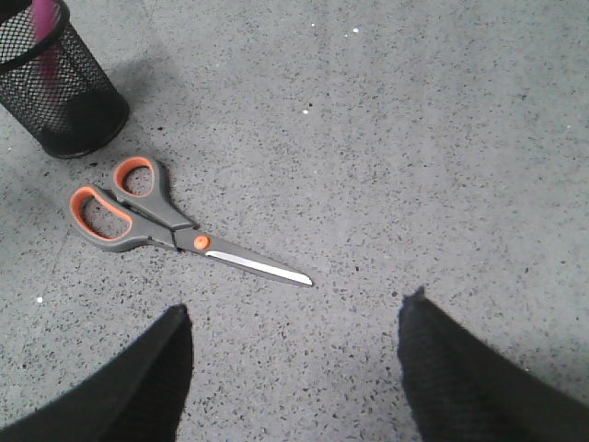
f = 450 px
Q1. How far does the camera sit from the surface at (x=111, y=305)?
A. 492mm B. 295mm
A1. B.

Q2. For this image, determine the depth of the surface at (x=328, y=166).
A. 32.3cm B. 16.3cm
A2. A.

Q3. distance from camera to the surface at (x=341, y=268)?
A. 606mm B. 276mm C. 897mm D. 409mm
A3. B.

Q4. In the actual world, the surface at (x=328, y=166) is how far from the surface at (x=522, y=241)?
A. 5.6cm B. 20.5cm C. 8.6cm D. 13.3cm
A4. D.

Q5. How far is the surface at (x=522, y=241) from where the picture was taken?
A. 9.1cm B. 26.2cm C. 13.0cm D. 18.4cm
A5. B.

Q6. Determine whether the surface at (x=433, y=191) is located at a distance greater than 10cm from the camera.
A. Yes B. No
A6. A.

